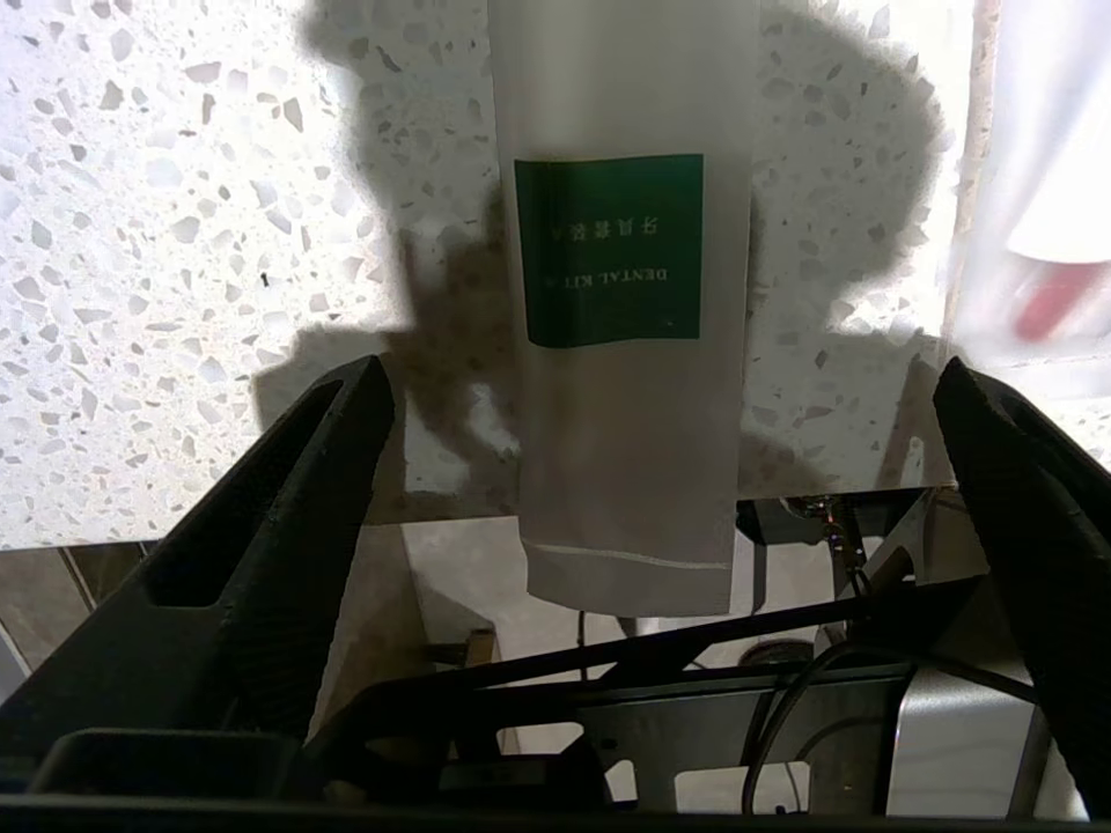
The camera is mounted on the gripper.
(1) width of the green label? Report lengths in inches. No need to be exact. Tell me briefly.
Solution: Maybe 1 inch.
(2) Distance from the green label to the speckled counter? Report lengths in inches. No need to be exact. Tell me briefly.
Solution: My estimate is 3 inches.
